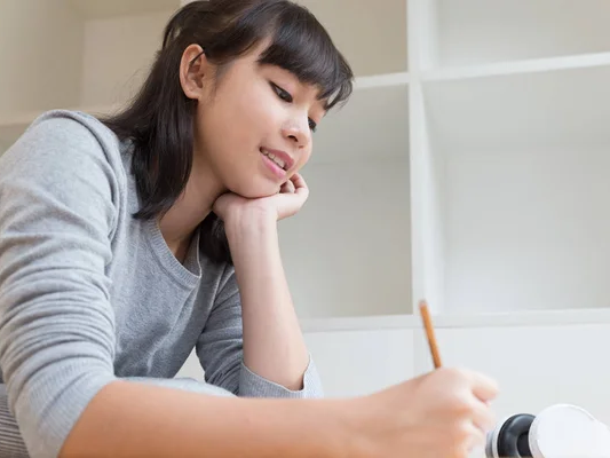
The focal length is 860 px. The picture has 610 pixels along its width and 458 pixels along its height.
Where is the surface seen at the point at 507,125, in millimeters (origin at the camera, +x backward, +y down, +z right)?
(-1813, -219, 428)

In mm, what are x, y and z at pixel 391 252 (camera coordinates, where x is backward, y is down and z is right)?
(-1864, 51, 189)

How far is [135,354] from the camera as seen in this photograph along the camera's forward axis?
105 centimetres

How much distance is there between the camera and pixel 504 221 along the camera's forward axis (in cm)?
185

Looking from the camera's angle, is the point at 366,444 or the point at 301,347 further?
the point at 301,347

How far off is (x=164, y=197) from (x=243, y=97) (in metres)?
0.15

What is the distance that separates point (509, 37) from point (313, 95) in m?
1.04

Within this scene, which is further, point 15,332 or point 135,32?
point 135,32

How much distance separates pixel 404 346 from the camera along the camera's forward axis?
1.48m

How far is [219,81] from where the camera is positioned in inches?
40.8

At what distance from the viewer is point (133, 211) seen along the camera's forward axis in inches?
38.0

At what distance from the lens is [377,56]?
1.99m

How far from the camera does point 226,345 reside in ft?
3.76

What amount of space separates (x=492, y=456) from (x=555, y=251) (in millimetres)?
845

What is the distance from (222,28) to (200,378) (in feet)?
2.41

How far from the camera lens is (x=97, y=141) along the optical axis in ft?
2.93

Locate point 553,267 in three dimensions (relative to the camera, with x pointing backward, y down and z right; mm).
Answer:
(-1793, 80, 519)

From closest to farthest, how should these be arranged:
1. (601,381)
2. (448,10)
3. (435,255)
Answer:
(601,381) < (435,255) < (448,10)

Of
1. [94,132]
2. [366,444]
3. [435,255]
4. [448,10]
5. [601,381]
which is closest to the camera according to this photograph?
[366,444]

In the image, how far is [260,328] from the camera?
103cm

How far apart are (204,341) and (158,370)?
0.27 feet

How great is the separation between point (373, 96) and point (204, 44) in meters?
0.67

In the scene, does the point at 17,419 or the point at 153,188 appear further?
the point at 153,188
